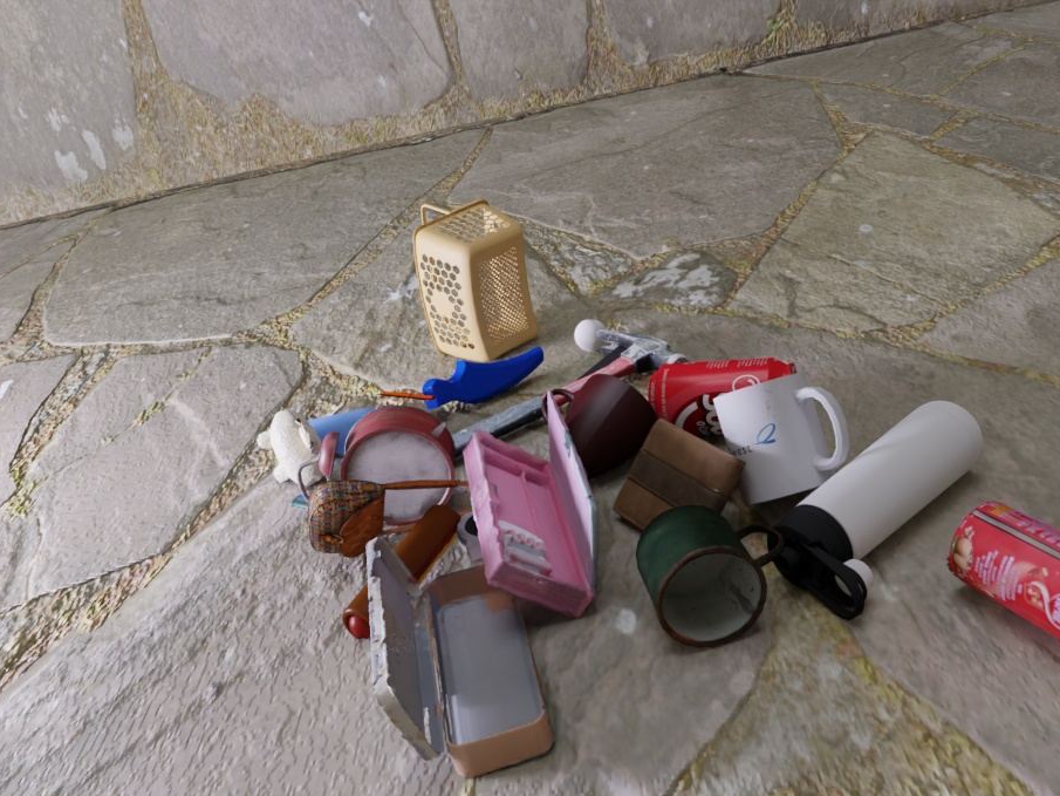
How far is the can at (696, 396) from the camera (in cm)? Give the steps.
Endpoints: (649, 379), (796, 371)
Physical span ≈ 14.8 cm
Span in pixels = sqrt((796 - 649)^2 + (379 - 371)^2) = 147 px
Focal length ≈ 1070 px
Depth = focal length * physical span / span in pixels = 1070 * 14.8 / 147 = 107.7 cm
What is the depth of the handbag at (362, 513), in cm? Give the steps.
Endpoints: (311, 486), (465, 486)
Physical span ≈ 14.6 cm
Span in pixels = 465 - 311 = 154 px
Depth = focal length * physical span / span in pixels = 1070 * 14.6 / 154 = 101.4 cm
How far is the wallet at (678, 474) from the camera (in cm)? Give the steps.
Endpoints: (689, 433), (640, 530)
Physical span ≈ 9.6 cm
Span in pixels = sqrt((689 - 640)^2 + (530 - 433)^2) = 109 px
Depth = focal length * physical span / span in pixels = 1070 * 9.6 / 109 = 94.2 cm
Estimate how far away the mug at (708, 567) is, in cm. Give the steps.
Endpoints: (635, 550), (779, 550)
Physical span ≈ 11.1 cm
Span in pixels = 779 - 635 = 144 px
Depth = focal length * physical span / span in pixels = 1070 * 11.1 / 144 = 82.5 cm
